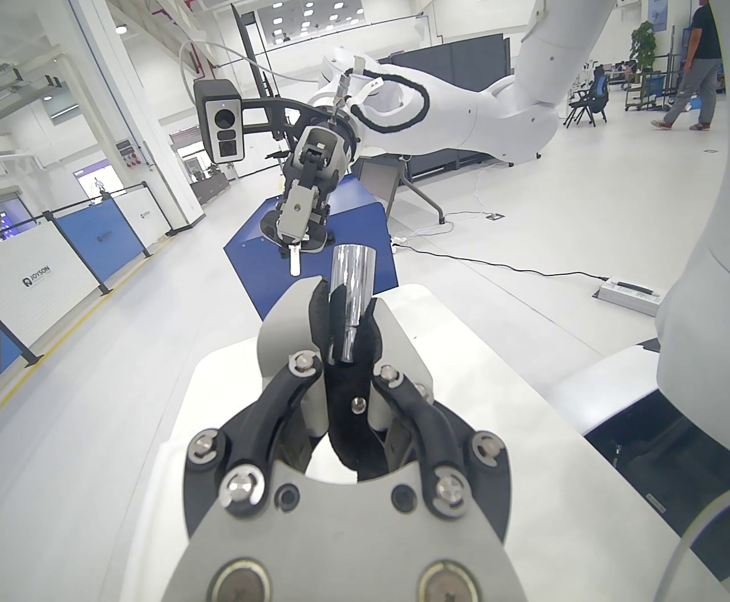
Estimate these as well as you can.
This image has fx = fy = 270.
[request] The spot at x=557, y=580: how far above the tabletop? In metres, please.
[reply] 0.000m
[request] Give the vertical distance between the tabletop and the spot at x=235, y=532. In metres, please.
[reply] 0.304m
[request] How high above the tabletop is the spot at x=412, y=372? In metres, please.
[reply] 0.292m
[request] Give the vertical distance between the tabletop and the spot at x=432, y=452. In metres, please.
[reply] 0.293m
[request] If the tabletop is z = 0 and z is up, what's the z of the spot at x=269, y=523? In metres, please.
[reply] 0.302m
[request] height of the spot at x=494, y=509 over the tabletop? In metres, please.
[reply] 0.285m
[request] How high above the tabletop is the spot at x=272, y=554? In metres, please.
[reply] 0.301m
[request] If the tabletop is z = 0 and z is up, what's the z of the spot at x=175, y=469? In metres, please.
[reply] 0.030m
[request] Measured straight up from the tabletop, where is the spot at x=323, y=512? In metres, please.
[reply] 0.299m
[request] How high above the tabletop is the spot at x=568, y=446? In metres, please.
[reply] 0.000m
